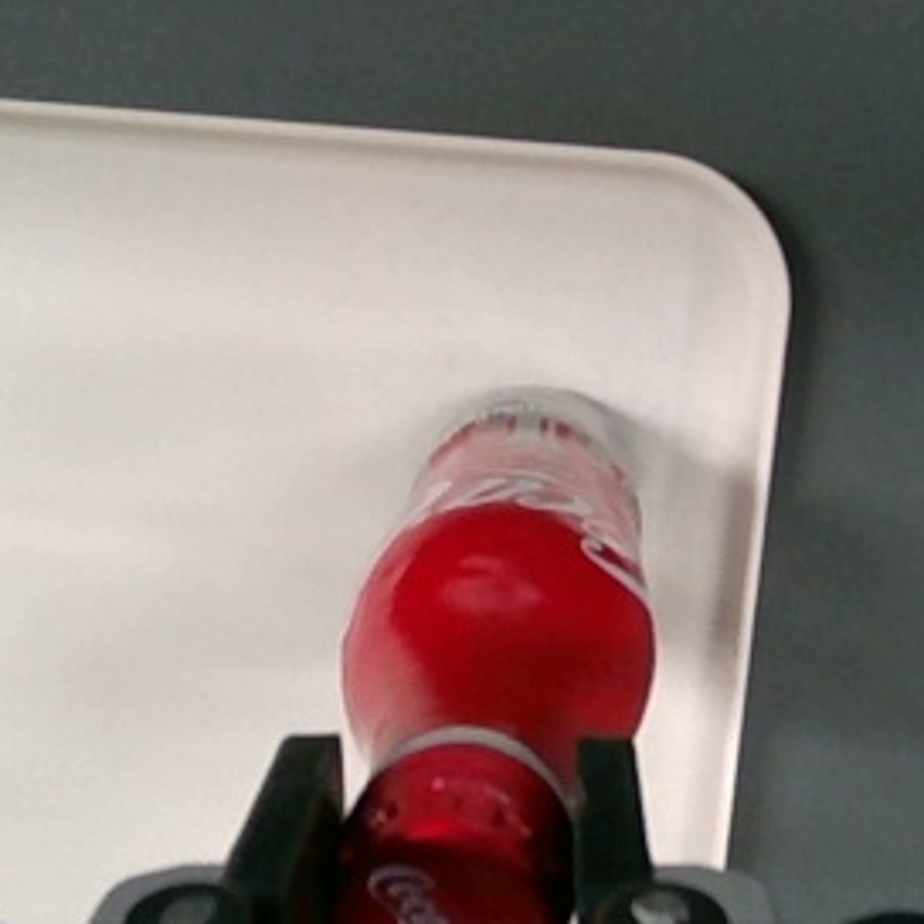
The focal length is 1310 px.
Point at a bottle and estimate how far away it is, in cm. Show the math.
Position in the image: (501, 640)
Opposite edges: (349, 706), (641, 717)
Size in the image = √((641 − 349)² + (717 − 706)²) = 292 px
Actual size ≈ 4.2 cm
Depth = focal length × actual size ÷ size in the image = 1310 × 4.2 ÷ 292 = 18.8 cm
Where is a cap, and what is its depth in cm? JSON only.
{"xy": [456, 844], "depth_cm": 13.2}
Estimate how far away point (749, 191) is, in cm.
30.6
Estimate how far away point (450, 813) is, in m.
0.134
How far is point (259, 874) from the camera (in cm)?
12.2
